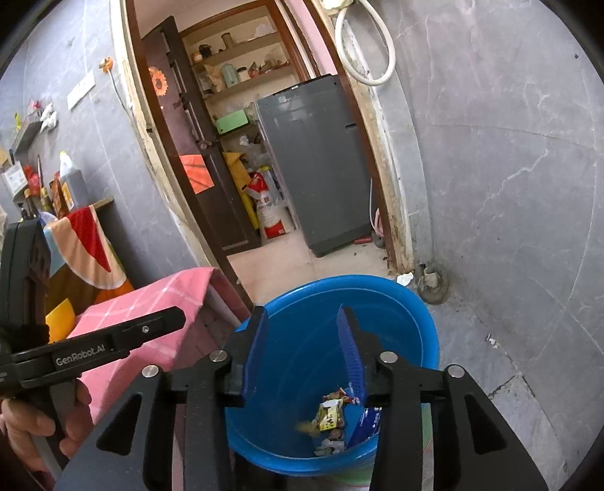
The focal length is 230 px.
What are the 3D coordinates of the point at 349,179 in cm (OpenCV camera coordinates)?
(24.1, -35.1, 107.0)

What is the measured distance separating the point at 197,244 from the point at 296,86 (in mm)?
799

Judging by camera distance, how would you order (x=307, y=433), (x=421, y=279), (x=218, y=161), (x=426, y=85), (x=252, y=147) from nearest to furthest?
(x=307, y=433)
(x=426, y=85)
(x=421, y=279)
(x=218, y=161)
(x=252, y=147)

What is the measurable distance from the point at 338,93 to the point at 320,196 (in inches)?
20.40

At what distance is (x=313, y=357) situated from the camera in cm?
38.6

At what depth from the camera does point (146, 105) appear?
0.55 m

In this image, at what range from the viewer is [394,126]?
61.6cm

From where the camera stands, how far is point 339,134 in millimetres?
973

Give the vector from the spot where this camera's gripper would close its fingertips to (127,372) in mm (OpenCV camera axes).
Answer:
(-178, 87, 36)

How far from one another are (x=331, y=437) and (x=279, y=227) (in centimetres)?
144.7

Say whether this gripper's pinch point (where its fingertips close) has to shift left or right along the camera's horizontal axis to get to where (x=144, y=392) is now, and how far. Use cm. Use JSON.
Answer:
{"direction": "left", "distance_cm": 5.2}

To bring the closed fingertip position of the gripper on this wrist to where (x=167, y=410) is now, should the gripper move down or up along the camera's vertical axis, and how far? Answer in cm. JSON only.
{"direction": "down", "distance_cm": 1.8}

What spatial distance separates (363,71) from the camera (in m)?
0.54

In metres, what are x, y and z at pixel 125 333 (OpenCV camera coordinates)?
(-0.107, 0.050, 0.107)

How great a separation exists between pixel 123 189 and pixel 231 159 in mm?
953

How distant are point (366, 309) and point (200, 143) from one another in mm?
1460

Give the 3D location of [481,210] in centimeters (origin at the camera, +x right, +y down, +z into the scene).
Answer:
(46.0, -10.5, 45.1)

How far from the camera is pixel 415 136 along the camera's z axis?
0.62 metres

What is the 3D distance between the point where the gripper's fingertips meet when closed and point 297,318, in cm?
23.6

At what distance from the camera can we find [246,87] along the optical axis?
1.55m

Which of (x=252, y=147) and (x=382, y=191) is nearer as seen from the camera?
(x=382, y=191)

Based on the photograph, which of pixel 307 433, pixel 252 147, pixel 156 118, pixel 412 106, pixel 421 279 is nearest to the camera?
pixel 307 433

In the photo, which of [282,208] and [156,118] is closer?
[156,118]

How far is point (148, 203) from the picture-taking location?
0.66 metres

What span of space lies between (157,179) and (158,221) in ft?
0.48

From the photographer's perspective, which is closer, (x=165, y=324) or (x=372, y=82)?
(x=165, y=324)

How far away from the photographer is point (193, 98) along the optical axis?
3.845ft
